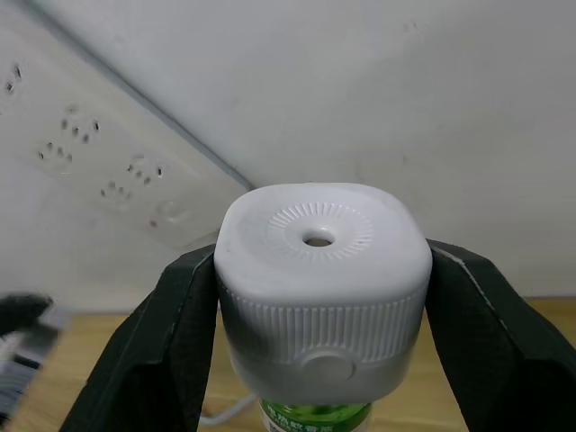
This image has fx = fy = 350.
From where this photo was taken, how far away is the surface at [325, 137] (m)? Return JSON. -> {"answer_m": 0.226}
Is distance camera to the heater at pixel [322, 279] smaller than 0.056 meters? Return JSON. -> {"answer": false}
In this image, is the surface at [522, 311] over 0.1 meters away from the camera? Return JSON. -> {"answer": false}
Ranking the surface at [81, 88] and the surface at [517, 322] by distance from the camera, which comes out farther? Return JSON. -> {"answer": "surface at [81, 88]"}
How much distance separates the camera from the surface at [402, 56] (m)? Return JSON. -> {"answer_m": 0.174}
